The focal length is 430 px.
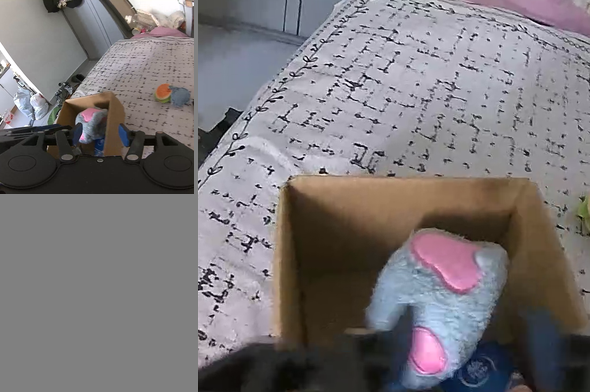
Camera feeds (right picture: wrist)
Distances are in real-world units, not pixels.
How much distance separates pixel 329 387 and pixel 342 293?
0.737ft

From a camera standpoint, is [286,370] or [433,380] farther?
[433,380]

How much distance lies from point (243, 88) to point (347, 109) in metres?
0.905

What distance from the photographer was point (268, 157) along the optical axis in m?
0.367

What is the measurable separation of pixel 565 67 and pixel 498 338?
45.3 cm

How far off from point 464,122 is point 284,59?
3.467 ft

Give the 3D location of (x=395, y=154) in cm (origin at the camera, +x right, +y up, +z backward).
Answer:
(0.1, 3.9, -40.5)

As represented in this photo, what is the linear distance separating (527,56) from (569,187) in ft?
0.838

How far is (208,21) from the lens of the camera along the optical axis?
56.36 inches

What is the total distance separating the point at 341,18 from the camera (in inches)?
22.41

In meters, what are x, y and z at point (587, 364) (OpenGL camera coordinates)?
(0.041, -0.037, -0.081)

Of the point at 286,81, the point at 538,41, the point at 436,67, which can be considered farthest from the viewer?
the point at 538,41

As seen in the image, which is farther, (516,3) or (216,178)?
(516,3)

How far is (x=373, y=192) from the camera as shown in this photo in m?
0.257

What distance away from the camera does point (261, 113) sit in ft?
1.322

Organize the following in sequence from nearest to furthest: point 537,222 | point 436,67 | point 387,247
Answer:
point 537,222
point 387,247
point 436,67

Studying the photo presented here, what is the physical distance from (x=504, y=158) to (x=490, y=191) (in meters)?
0.171

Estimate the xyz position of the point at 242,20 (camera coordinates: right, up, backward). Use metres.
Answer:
(-0.575, 0.629, -1.410)

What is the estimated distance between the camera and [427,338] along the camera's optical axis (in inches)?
8.42

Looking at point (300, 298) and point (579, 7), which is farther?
point (579, 7)

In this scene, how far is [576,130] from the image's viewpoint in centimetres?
48.1

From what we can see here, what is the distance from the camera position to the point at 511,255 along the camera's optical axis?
28.4cm

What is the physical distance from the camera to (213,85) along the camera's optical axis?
1.205m
